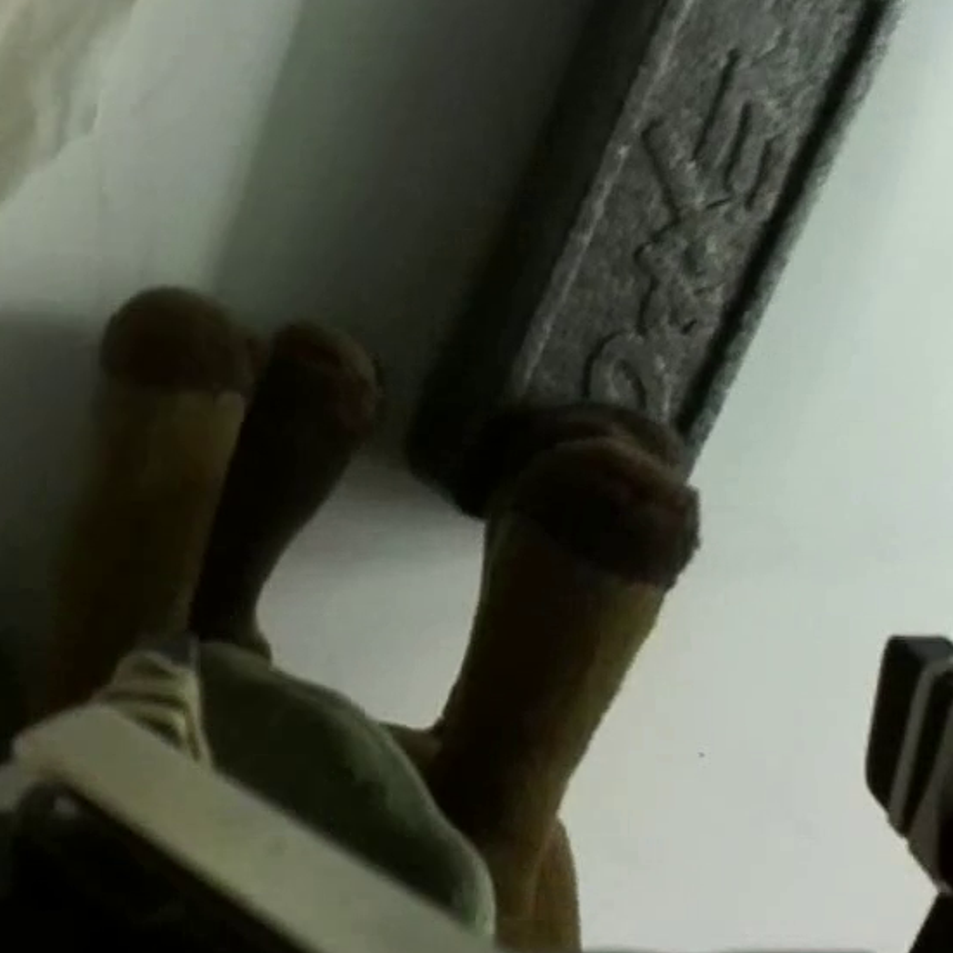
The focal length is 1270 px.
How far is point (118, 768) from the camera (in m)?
0.11
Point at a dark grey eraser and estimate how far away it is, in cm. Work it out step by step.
Position in the image: (746, 12)
Edges: (534, 164), (778, 272)
Apparent size = sqrt((778 - 534)^2 + (272 - 164)^2) = 267 px
Physical size ≈ 5.3 cm
Distance from the camera = focal length * physical size / apparent size = 1270 * 5.3 / 267 = 25.2 cm
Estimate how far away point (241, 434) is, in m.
0.24
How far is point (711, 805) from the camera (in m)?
0.33
